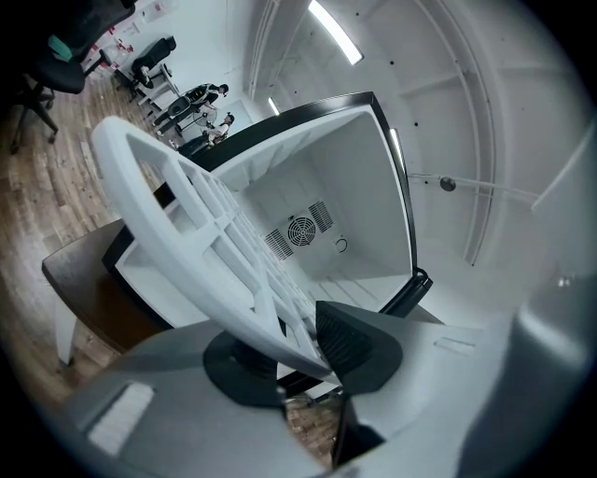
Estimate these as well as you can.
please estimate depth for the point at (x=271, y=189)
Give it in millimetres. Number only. 330
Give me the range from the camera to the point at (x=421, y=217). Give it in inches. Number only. 72
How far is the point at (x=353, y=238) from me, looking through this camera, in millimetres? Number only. 417
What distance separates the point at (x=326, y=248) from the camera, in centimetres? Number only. 42
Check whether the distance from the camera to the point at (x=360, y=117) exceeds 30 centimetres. no
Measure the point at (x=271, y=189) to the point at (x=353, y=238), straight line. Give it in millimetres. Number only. 276
